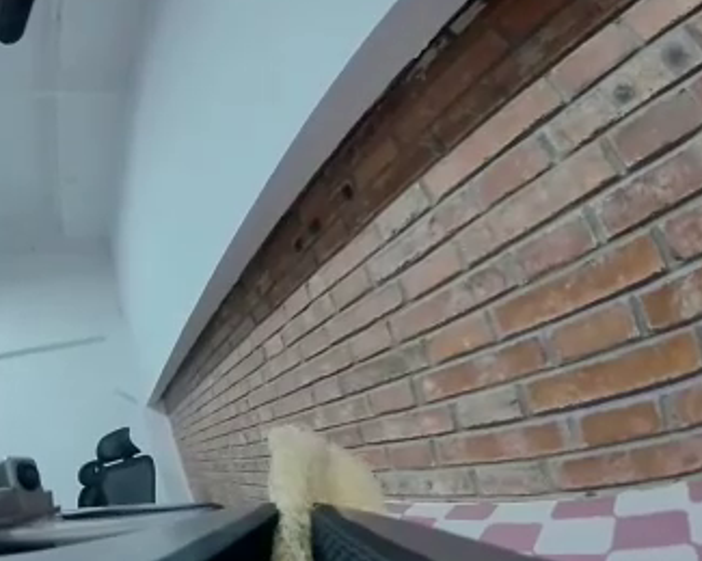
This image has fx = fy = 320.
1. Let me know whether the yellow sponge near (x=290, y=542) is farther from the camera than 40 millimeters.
yes
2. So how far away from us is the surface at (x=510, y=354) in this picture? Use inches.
17.7 inches, roughly.
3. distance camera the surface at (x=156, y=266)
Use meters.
Looks like 1.332 meters.
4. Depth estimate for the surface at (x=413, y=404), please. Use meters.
It's roughly 0.570 meters from the lens.
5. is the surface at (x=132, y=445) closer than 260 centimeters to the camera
yes
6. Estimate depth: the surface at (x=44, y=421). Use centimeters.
Maybe 167.8 centimeters.
